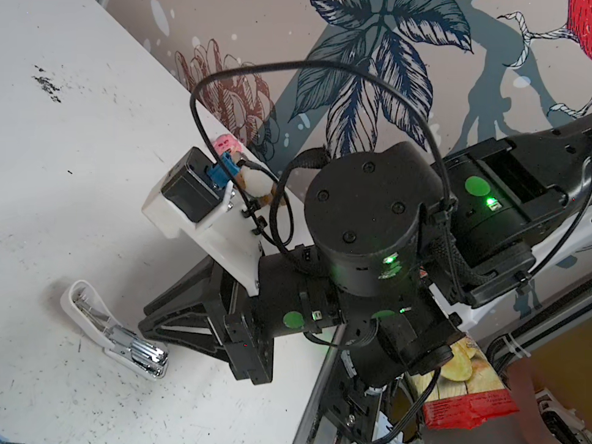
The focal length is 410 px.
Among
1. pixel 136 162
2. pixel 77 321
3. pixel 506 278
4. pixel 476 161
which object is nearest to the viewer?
pixel 506 278

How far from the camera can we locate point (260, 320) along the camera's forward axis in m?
0.282

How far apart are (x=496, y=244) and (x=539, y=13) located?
1.614ft

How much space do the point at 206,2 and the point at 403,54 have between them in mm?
360

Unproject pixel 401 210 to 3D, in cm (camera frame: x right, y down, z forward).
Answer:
(5.0, -0.4, 21.1)

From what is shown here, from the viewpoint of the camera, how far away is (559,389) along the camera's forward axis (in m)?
0.851

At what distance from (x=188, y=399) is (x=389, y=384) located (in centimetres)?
30.5

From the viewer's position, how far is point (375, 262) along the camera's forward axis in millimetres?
205

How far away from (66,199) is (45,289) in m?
0.112

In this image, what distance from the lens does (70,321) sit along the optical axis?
331 mm

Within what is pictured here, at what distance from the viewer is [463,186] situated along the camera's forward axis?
28.3 cm

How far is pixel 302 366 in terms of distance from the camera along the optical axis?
487mm

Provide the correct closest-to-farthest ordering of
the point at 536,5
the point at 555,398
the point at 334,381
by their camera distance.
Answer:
the point at 334,381 < the point at 536,5 < the point at 555,398

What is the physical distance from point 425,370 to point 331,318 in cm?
24.0

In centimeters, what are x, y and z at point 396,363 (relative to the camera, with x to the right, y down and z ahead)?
(11.5, 15.7, 49.4)

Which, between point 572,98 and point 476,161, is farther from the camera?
point 572,98

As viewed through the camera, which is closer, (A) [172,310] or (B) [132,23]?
(A) [172,310]

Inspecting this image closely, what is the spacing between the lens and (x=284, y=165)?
2.694ft

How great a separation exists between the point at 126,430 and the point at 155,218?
0.171 metres

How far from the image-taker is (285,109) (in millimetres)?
777

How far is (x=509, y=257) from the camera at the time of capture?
26.6 cm

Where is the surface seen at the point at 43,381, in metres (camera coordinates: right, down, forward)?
(-0.193, 0.113, 0.287)

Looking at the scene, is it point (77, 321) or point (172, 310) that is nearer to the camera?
point (172, 310)
